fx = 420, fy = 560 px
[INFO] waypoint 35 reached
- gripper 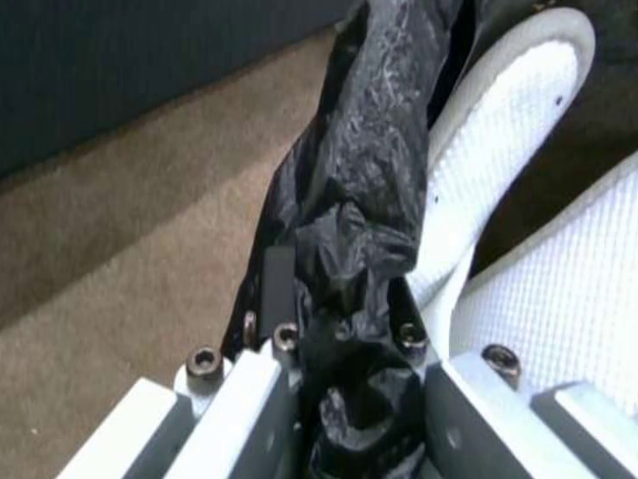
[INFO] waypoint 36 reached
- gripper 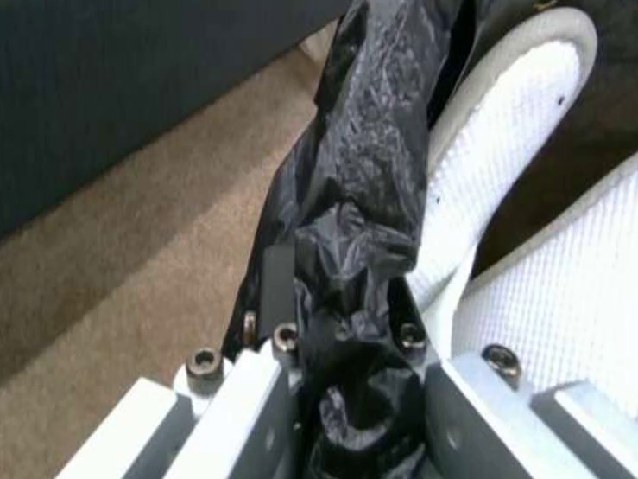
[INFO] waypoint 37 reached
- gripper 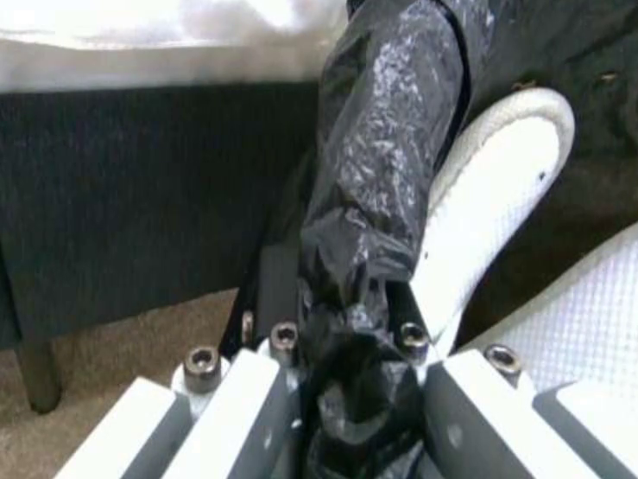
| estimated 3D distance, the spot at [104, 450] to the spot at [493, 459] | 0.065 meters |
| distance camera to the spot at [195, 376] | 0.088 meters |
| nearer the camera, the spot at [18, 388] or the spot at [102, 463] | the spot at [102, 463] |
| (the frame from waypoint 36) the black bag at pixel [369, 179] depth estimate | 0.112 meters |
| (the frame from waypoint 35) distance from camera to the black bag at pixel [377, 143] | 0.114 meters |
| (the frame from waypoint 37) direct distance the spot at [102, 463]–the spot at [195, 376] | 0.024 meters |
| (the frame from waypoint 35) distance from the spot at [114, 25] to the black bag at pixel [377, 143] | 0.264 meters |
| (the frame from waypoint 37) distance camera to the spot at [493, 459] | 0.073 meters |
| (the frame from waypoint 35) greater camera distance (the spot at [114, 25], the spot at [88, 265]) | the spot at [88, 265] |
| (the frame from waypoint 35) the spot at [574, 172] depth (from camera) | 0.202 meters |
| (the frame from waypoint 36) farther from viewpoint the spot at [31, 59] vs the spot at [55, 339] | the spot at [55, 339] |
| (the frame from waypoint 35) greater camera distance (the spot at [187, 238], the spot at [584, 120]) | the spot at [187, 238] |
